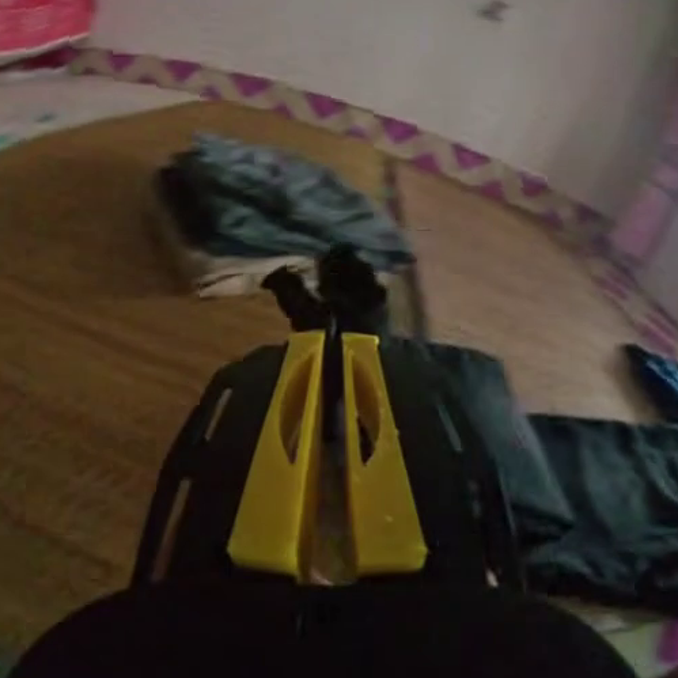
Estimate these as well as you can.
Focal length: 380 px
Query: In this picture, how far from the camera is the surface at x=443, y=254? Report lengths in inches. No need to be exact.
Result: Estimated at 43 in.
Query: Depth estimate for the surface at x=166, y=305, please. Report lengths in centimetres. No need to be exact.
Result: Close to 53 cm.
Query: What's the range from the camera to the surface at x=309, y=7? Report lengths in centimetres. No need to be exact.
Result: Estimated at 170 cm.
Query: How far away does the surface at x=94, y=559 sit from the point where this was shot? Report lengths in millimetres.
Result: 262 mm.
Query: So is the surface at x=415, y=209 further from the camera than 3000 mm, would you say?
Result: No
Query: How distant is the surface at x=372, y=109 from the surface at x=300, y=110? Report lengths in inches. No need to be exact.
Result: Close to 17 in.
